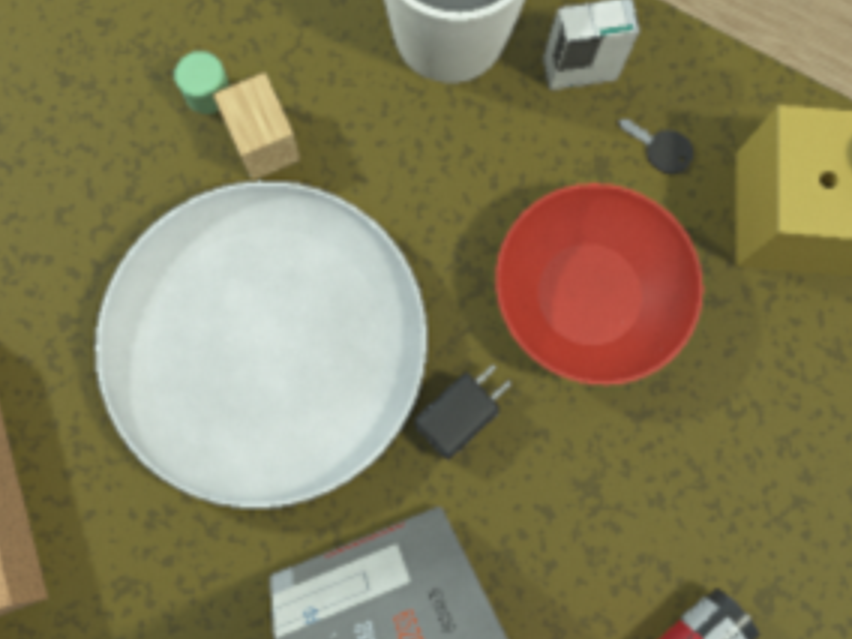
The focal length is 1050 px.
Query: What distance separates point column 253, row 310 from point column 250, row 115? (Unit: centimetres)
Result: 11.6
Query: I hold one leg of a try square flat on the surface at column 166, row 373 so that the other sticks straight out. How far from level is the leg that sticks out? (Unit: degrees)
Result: 90
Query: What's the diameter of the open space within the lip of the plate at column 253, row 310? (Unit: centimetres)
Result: 18.5
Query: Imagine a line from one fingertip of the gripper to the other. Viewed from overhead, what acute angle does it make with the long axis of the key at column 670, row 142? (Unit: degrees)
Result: 14
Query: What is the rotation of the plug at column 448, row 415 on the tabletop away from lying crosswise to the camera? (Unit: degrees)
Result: 43
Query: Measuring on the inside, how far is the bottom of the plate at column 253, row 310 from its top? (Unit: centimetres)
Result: 2.1
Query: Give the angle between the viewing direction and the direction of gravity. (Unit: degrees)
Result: 11
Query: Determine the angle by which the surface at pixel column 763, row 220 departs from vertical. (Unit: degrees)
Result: 0
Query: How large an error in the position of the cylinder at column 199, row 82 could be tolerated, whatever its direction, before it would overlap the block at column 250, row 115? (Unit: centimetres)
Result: 0.9
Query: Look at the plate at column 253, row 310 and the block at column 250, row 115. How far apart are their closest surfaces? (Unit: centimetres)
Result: 1.1
